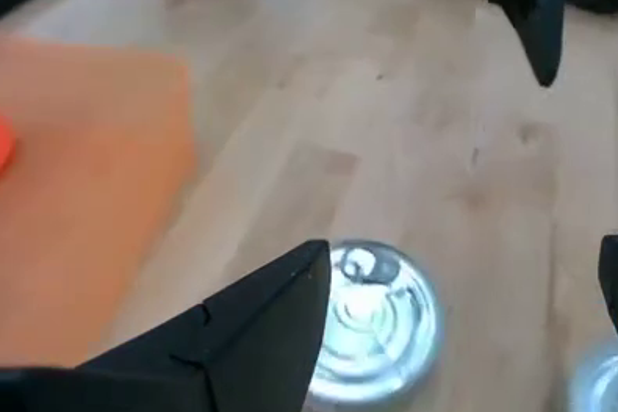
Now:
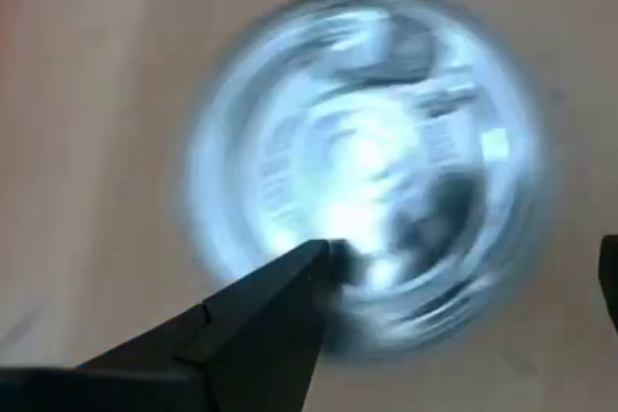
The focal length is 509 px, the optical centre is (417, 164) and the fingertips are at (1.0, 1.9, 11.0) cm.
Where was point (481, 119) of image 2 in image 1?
[412, 302]
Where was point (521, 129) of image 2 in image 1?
[433, 316]
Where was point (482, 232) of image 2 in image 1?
[413, 356]
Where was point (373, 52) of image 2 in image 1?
[367, 270]
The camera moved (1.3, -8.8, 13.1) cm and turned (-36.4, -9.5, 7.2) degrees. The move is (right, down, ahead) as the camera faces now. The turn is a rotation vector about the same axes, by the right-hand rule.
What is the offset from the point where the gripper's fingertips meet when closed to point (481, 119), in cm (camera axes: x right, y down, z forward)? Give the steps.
Match in image 1: (412, 302)
Lens distortion: small
Corrected for the turn = (412, 302) rotated by (36.4, 9.5, -7.2) degrees = (498, -40)
Shift in y = -40 - 119 = -159 px
Pixels from centre = -40 - 164 = -204 px
Depth = (focal length * move down - pixels from centre * move ahead) / shift = (509 * (-8.8) - (-204) * 13.1) / (-159) = (-4479.2 - (-2672.4)) / (-159) = -1806.8 / (-159) = 11.4 cm
Right of the camera = (x - centre x) * depth / focal length = (481 - 417) * 11.4 / 509 = 1.4 cm
Down from the camera = (y - centre y) * depth / focal length = (119 - 164) * 11.4 / 509 = -1.0 cm
Offset = (right, down, depth) - fingertips = (1.4, -1.0, 11.4) - (1.0, 1.9, 11.0) = (0.4, -2.9, 0.4) cm
Between the fingers? no
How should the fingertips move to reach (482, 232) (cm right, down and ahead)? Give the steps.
Match in image 1: (413, 356)
Lens distortion: small
Corrected for the turn = (413, 356) rotated by (36.4, 9.5, -7.2) degrees = (503, 14)
Shift in y = 14 - 232 = -218 px
Pixels from centre = 14 - 164 = -150 px
Depth = (focal length * move down - pixels from centre * move ahead) / shift = (509 * (-8.8) - (-150) * 13.1) / (-218) = (-4479.2 - (-1965)) / (-218) = -2514.2 / (-218) = 11.5 cm
Right of the camera = (x - centre x) * depth / focal length = (482 - 417) * 11.5 / 509 = 1.5 cm
Down from the camera = (y - centre y) * depth / focal length = (232 - 164) * 11.5 / 509 = 1.5 cm
Offset = (right, down, depth) - fingertips = (1.5, 1.5, 11.5) - (1.0, 1.9, 11.0) = (0.5, -0.4, 0.5) cm
Between the fingers? maybe
